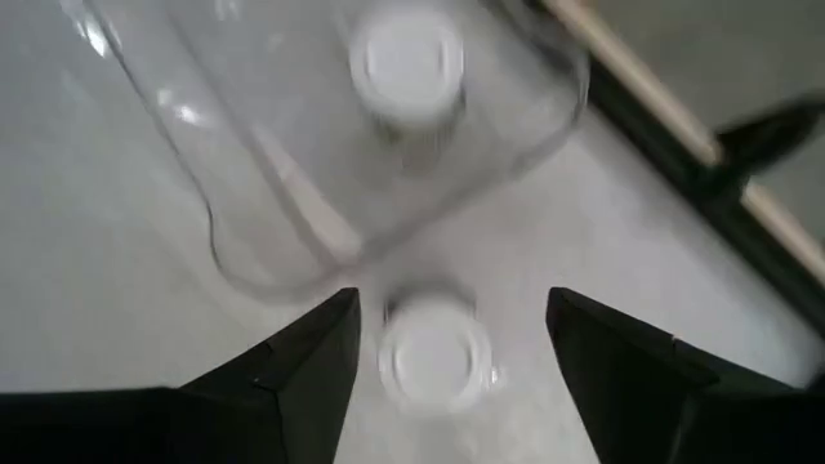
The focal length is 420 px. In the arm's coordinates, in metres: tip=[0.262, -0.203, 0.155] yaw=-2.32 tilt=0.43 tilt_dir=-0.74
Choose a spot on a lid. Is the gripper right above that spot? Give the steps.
Lid: pixel (405, 47)
Where the gripper would land: (435, 278)
Error right in the picture ≈ -0.016 m
Error up in the picture ≈ 0.093 m
Picture right, in the arm's axes = (cos(yaw), sin(yaw)) = (cos(-2.32), sin(-2.32)) = (-0.681, -0.732)
Picture up, in the arm's axes = (-sin(yaw), cos(yaw)) = (0.732, -0.681)
Move = error right * picture right + error up * picture up = -0.016 * (-0.681, -0.732) + 0.093 * (0.732, -0.681) = (0.079, -0.052) m
Target = tip + move = (0.262, -0.203) + (0.079, -0.052) = (0.341, -0.255) m
Length of the move = sqrt(0.079^2 + (-0.052)^2) = 0.095 m
Lined up (within 0.02 m)? 0.095 >= 0.02, so no
